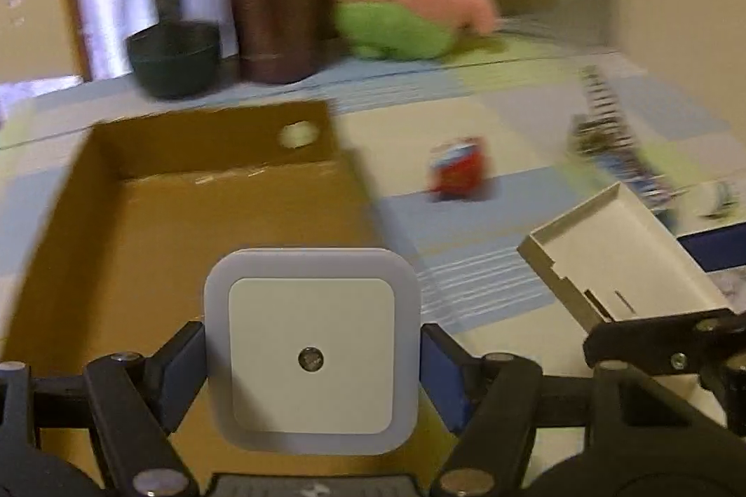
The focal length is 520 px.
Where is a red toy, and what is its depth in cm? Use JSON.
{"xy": [459, 163], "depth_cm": 40.2}
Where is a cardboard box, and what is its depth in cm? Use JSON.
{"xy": [159, 195], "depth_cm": 44.7}
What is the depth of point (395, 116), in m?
0.534
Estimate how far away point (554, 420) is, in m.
0.082
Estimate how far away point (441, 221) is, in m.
0.408
